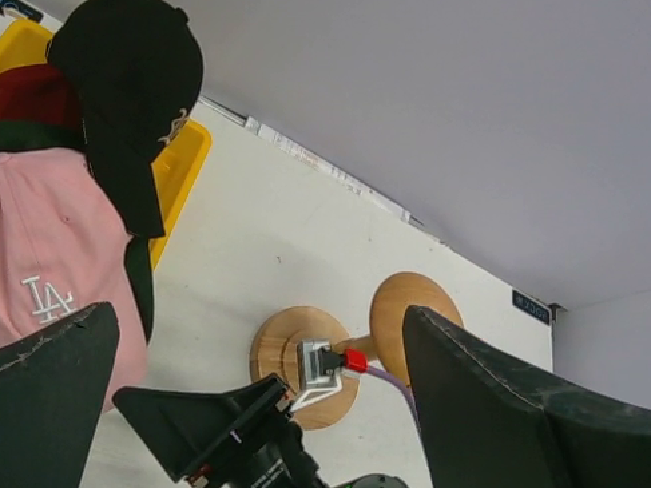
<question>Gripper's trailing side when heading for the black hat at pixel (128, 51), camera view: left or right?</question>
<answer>right</answer>
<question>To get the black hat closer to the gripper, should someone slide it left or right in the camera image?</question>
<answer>right</answer>
